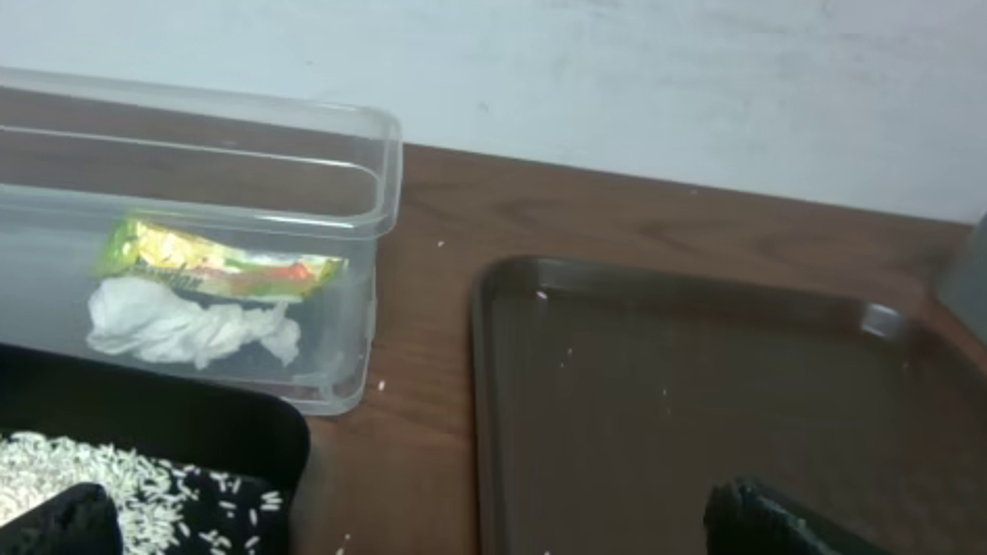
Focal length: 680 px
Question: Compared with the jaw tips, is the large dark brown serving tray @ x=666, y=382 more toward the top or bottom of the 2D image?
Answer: The large dark brown serving tray @ x=666, y=382 is closer to the top edge than the jaw tips.

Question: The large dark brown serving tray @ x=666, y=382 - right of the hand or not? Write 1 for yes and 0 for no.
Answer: 1

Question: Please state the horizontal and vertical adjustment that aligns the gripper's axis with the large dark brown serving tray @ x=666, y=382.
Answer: Move 13.9 cm to the right and 14.1 cm down.

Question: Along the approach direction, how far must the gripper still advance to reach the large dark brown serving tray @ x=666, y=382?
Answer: About 23.4 cm along the axis.

